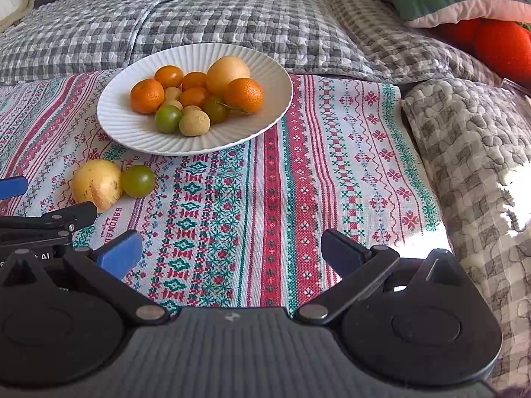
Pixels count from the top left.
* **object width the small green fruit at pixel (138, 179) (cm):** 3.0
